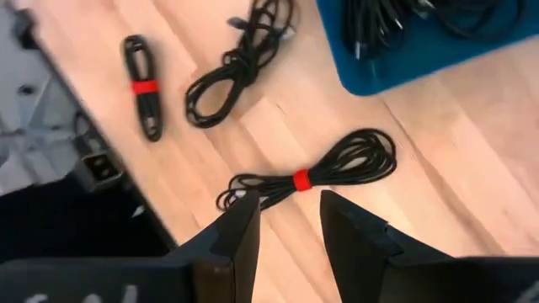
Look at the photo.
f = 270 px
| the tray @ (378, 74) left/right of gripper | Right. |
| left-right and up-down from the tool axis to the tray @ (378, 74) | Right by 3.6 inches / up by 1.4 inches. |
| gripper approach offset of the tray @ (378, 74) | 6.5 inches. |
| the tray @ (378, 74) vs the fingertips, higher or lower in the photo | Higher. |
